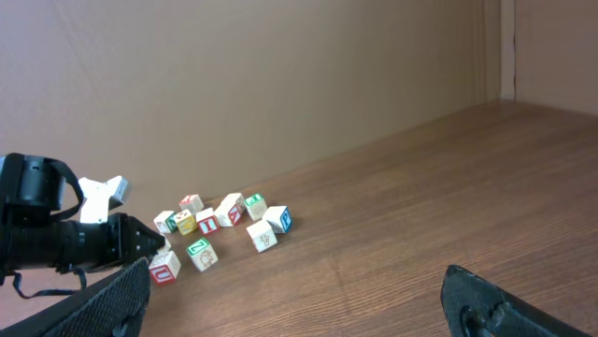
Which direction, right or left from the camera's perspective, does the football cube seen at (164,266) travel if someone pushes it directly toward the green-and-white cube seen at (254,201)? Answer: right
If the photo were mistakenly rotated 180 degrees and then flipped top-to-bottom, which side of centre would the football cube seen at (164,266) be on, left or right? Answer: right
